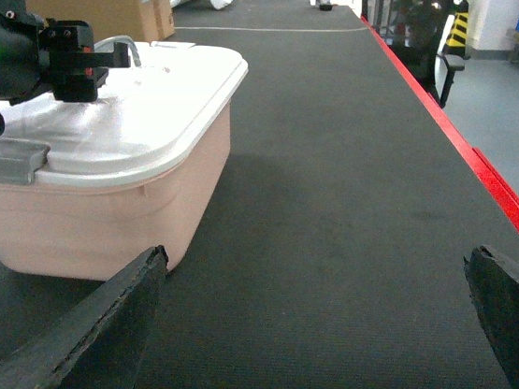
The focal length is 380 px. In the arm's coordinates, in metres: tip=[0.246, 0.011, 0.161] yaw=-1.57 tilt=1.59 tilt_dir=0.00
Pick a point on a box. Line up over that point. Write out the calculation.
Box: at (97, 221)
Spot straight below the gripper: below the image
Error right in the image ≈ -0.161 m
Error up in the image ≈ 0.169 m
Image right, in the arm's axes = (cos(yaw), sin(yaw)) = (cos(-1.57), sin(-1.57)) = (0.001, -1.000)
Image up, in the arm's axes = (-sin(yaw), cos(yaw)) = (1.000, 0.001)
Move = error right · image right + error up · image up = -0.161 · (0.001, -1.000) + 0.169 · (1.000, 0.001) = (0.169, 0.161) m
Goal = tip + move = (0.246, 0.011) + (0.169, 0.161) = (0.415, 0.172) m
Length of the move = √(0.169² + 0.161²) = 0.233 m
Lined up already (within 0.02 m)? 0.233 ≥ 0.02, so no
